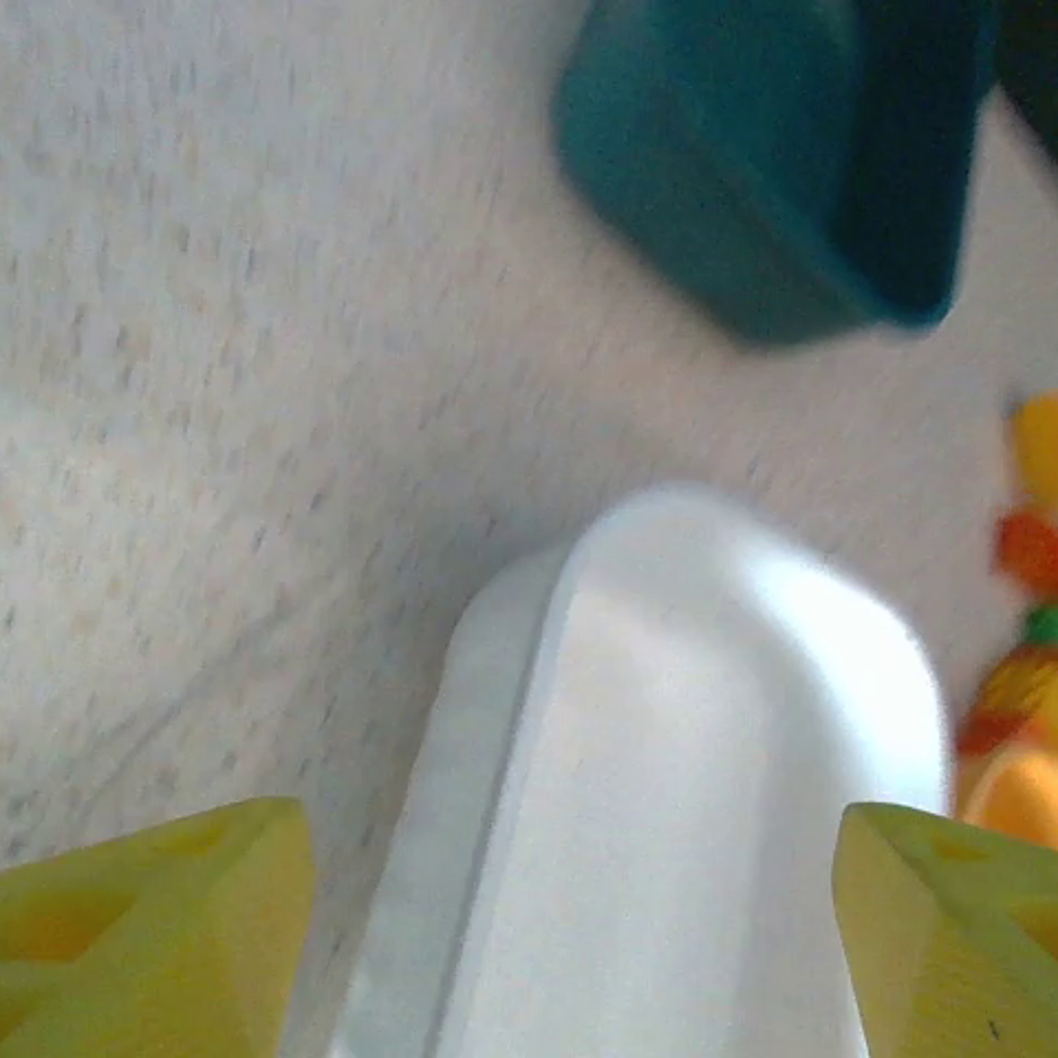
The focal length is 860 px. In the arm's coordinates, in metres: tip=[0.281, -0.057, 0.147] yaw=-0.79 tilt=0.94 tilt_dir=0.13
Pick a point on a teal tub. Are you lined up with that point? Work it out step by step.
Teal tub: pixel (781, 155)
Where the gripper would land if lowered vertically: (196, 779)
Offset right in the picture ≈ 0.213 m
Offset up in the picture ≈ 0.253 m
Picture right, in the arm's axes = (cos(yaw), sin(yaw)) = (cos(-0.79), sin(-0.79)) = (0.704, -0.710)
Picture up, in the arm's axes = (-sin(yaw), cos(yaw)) = (0.710, 0.704)
Move = offset right · picture right + offset up · picture up = 0.213 · (0.704, -0.710) + 0.253 · (0.710, 0.704) = (0.330, 0.027) m
Goal = tip + move = (0.281, -0.057) + (0.330, 0.027) = (0.611, -0.030) m
Length of the move = √(0.330² + 0.027²) = 0.331 m
Lined up (within 0.02 m)? 0.331 ≥ 0.02, so no
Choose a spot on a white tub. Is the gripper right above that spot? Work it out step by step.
White tub: pixel (671, 772)
Where the gripper would land if lowered vertically: (196, 779)
Offset right in the picture ≈ 0.151 m
Offset up in the picture ≈ -0.001 m
Picture right, in the arm's axes = (cos(yaw), sin(yaw)) = (cos(-0.79), sin(-0.79)) = (0.704, -0.710)
Picture up, in the arm's axes = (-sin(yaw), cos(yaw)) = (0.710, 0.704)
Move = offset right · picture right + offset up · picture up = 0.151 · (0.704, -0.710) + (-0.001) · (0.710, 0.704) = (0.106, -0.108) m
Goal = tip + move = (0.281, -0.057) + (0.106, -0.108) = (0.387, -0.165) m
Length of the move = √(0.106² + (-0.108)²) = 0.151 m
Lined up (within 0.02 m)? 0.151 ≥ 0.02, so no
